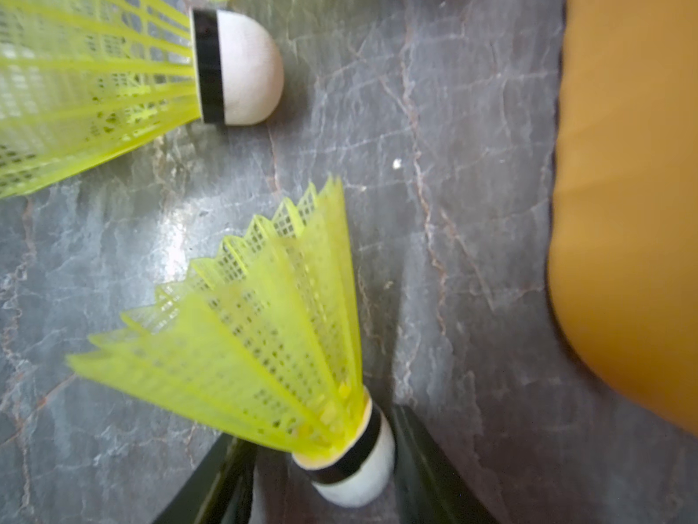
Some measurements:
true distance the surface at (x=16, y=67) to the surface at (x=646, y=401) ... 15.9 cm
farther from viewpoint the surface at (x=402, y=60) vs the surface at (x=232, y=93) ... the surface at (x=402, y=60)
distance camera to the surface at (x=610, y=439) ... 11.0 cm
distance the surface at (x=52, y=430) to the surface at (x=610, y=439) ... 18.8 cm
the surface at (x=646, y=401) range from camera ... 8.1 cm
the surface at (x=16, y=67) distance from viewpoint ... 5.4 cm
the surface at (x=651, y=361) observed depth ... 7.0 cm
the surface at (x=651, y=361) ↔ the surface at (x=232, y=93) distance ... 11.4 cm
